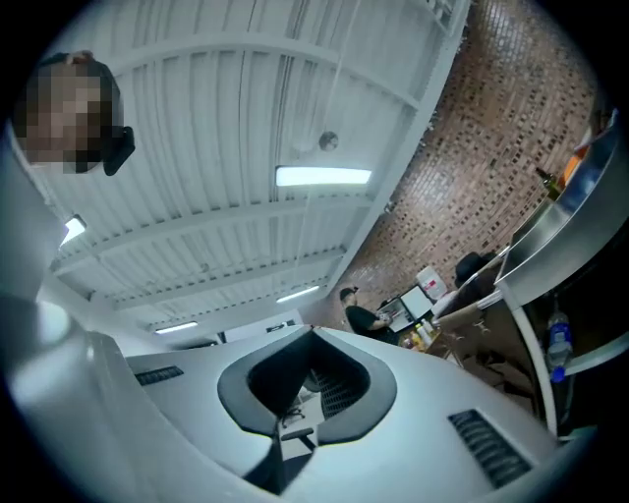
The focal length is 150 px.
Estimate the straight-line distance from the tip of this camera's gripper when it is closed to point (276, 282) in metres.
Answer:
5.998

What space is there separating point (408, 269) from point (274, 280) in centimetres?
455.0

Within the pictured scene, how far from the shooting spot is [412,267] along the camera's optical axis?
3.148 metres

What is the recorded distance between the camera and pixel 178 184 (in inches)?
68.74

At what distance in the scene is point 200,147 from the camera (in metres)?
1.546

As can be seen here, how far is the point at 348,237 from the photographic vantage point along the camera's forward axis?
5022 millimetres

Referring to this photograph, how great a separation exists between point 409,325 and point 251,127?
467.4 cm

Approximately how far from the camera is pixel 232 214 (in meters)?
2.506

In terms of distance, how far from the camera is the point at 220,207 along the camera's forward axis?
243.4 centimetres

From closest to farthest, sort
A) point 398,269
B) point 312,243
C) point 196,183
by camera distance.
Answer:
point 196,183, point 398,269, point 312,243

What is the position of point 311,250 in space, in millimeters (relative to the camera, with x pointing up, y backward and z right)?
(65, -4843, 99)

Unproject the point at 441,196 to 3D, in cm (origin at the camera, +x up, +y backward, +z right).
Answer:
(105.4, -216.6, 255.7)

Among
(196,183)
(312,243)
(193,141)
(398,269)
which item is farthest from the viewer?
(312,243)

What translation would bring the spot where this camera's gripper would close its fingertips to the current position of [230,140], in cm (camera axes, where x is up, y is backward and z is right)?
(164.1, -157.1, -109.9)

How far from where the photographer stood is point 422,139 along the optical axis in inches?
82.42

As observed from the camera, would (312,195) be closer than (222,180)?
No

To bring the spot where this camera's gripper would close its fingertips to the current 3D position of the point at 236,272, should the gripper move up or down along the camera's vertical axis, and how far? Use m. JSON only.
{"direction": "down", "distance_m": 0.567}

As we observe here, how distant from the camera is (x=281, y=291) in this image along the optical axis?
22.320 ft

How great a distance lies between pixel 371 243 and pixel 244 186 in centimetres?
363.5

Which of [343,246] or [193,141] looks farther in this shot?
[343,246]

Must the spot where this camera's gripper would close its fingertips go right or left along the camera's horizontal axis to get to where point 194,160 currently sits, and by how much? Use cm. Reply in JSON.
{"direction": "left", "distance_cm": 164.9}

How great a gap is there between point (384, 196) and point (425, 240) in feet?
4.685

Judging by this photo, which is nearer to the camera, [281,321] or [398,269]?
[398,269]

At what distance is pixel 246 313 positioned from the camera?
6440 millimetres

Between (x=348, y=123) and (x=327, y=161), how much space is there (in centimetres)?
79.6

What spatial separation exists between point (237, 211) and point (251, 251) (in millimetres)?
1386

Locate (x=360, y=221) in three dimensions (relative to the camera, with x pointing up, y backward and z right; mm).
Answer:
(935, -4328, 1596)
